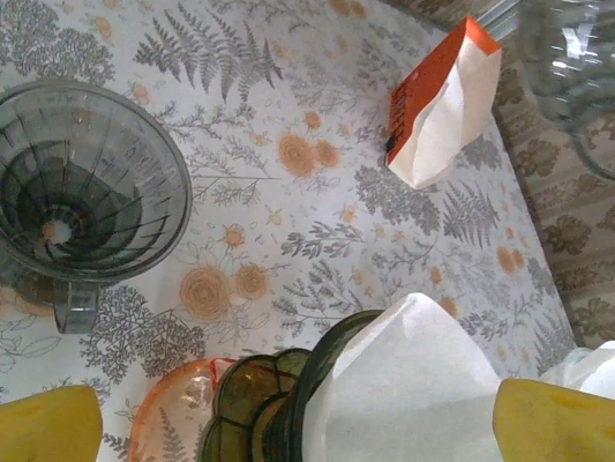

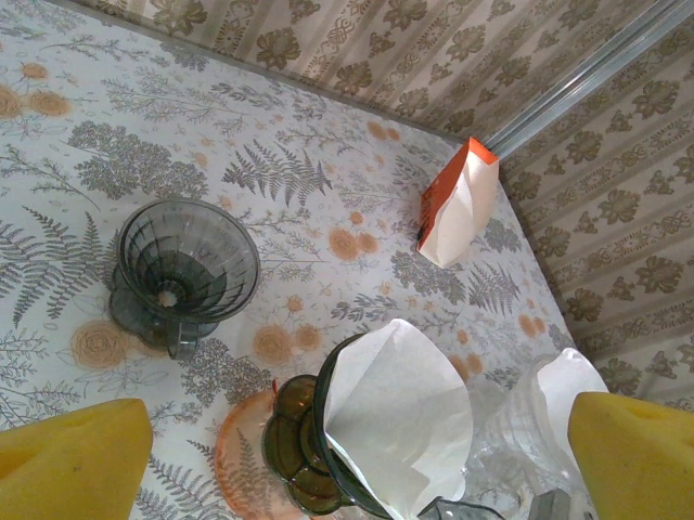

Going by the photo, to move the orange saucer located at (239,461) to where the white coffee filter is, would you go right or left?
right
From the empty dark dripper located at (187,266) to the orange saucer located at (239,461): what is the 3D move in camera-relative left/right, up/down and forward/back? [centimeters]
right: 5, then down: 16, then back: 3
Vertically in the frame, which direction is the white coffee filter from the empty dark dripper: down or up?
down
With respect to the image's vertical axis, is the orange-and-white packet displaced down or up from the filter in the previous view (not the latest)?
up
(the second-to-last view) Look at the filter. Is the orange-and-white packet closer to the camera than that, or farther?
farther
